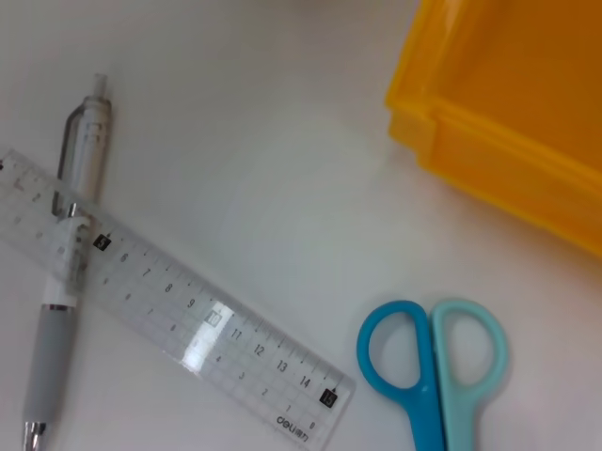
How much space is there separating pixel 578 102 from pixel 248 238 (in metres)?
0.143

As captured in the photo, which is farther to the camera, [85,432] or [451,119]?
[85,432]

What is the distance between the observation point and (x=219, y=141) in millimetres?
230

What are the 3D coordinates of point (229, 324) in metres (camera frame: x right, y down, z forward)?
(-0.028, 0.036, 0.208)

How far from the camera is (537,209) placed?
0.184 metres

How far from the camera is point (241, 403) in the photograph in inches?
7.91

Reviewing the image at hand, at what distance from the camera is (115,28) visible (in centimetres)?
24.5

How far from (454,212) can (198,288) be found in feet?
0.334

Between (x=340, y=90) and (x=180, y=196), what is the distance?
0.078m

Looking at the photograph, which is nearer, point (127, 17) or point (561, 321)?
point (561, 321)

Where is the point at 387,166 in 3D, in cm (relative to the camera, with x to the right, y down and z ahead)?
(3.2, -2.4, 22.6)

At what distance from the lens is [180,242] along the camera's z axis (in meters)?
0.219

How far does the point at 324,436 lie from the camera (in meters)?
0.198

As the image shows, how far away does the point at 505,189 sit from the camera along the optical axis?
183 millimetres

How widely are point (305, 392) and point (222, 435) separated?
32 mm

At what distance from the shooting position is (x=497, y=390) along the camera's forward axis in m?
0.203

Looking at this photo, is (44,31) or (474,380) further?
(44,31)

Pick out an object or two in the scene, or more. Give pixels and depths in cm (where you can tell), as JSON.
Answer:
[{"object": "blue scissors", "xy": [432, 363], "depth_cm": 20.3}, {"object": "grey pen", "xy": [66, 283], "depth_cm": 20.8}, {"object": "clear ruler", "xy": [180, 333]}, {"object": "yellow trash can", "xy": [508, 123]}]
